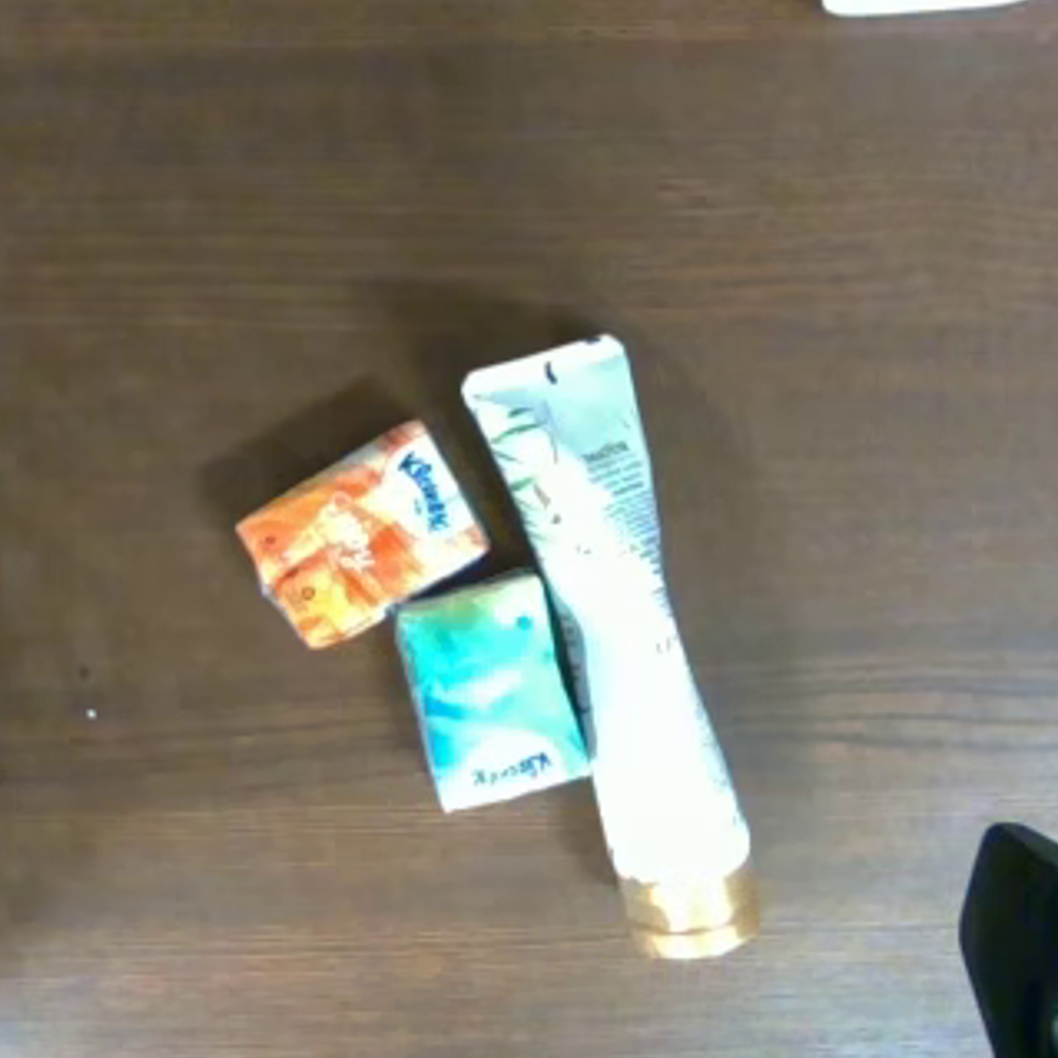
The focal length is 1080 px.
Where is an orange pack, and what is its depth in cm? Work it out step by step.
Pixel: (369, 529)
Edge pixels: (267, 596), (455, 484)
Span in the image = sqrt((455 - 267)^2 + (596 - 484)^2) = 219 px
True span: about 7.6 cm
Depth = focal length * true span / span in the image = 1080 * 7.6 / 219 = 37.5 cm
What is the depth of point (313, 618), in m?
0.376
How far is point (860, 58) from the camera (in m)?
0.400
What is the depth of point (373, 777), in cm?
40.0
